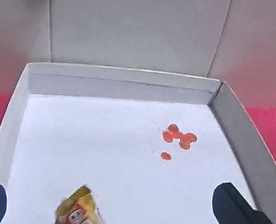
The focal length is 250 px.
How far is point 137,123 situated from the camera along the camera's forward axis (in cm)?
27.7

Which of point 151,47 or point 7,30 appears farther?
point 151,47

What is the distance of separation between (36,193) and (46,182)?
1.4cm

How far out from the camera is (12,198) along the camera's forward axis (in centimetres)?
17.6

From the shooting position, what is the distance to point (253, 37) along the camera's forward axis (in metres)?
0.281

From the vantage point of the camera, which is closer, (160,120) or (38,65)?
(38,65)

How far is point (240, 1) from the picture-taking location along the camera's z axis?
247 millimetres

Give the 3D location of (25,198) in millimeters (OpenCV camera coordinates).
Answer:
(-91, 73, 180)

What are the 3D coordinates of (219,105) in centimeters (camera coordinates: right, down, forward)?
(11.0, -0.9, 31.8)

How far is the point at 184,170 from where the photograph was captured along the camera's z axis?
23.9cm

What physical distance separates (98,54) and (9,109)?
0.116 metres

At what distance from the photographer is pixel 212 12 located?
0.254 meters

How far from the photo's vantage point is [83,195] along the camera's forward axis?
0.172m

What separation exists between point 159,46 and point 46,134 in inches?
6.16

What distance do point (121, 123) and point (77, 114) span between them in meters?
0.050

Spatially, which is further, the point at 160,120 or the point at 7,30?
the point at 160,120

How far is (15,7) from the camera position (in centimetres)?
21.2

